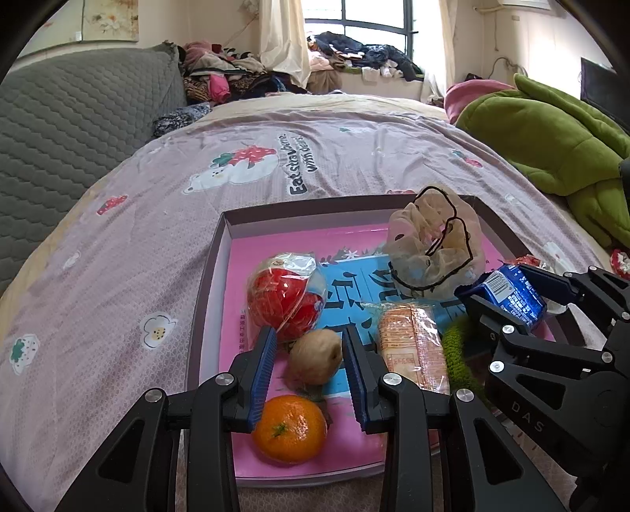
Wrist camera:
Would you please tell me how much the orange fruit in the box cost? Sorry, the photo can't show its price.
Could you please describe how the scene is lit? Brightly, with daylight from the window.
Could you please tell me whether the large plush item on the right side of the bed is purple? No, it is green.
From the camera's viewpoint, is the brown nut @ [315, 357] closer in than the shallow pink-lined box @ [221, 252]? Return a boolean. true
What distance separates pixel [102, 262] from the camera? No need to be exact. 22 centimetres
